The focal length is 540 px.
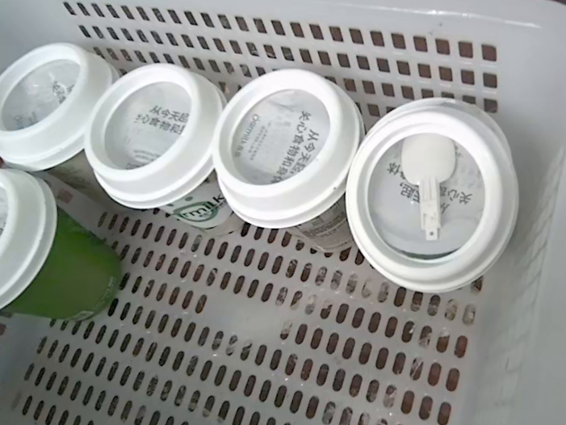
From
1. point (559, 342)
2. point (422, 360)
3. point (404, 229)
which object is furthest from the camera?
point (422, 360)

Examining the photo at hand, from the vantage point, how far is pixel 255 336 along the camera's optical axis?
0.311m

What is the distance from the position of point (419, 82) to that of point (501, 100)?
0.040 metres

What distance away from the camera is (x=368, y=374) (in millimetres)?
274

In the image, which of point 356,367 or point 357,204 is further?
point 356,367

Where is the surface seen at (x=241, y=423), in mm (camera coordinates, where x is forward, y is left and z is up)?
(294, 19, -104)

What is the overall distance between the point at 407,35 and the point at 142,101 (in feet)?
0.472

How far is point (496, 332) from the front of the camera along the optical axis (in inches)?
9.78

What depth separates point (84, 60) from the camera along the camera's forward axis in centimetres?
32.5

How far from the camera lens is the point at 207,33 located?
11.96 inches

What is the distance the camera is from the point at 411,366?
0.873 ft

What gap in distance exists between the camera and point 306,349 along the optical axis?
0.294 meters

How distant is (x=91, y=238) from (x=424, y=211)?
0.683 ft

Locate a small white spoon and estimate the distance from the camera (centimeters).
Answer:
(424, 182), 22.2 centimeters

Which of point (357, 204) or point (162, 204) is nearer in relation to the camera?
point (357, 204)

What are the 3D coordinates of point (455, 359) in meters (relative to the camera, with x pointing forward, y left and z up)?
(0.258, -0.087, -0.069)

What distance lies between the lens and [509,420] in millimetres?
152

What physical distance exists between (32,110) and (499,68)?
0.255 metres
